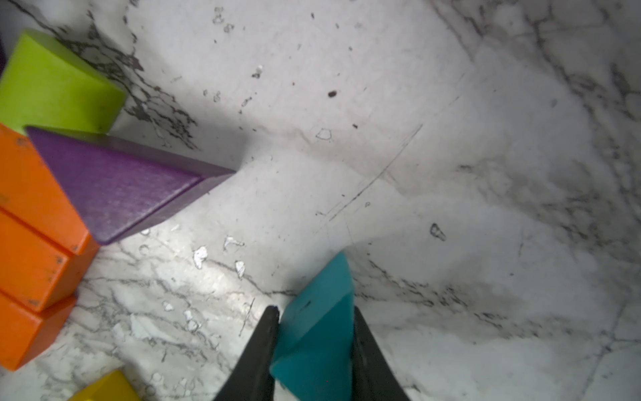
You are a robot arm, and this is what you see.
Depth-wise, along the approach, the green stub lies in front of the fingers by 2 cm.
Along its own axes, the gripper should go toward the green stub by 9 cm left and 8 cm up.
